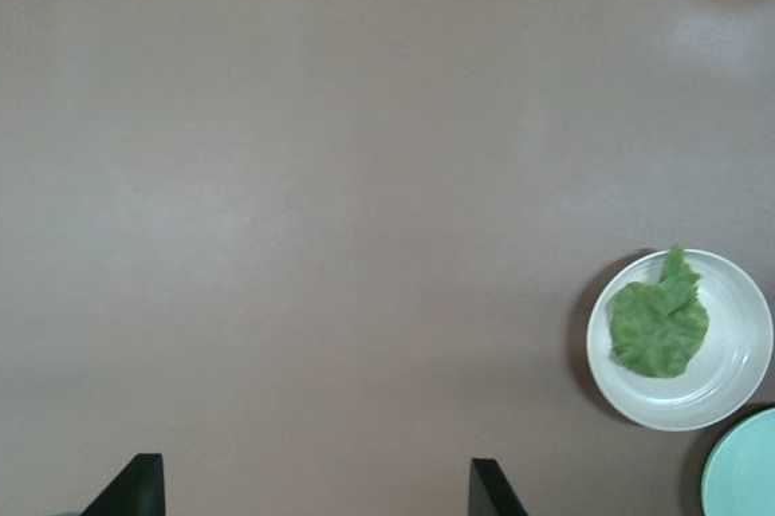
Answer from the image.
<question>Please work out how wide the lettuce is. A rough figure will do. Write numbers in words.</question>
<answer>Eleven centimetres.</answer>
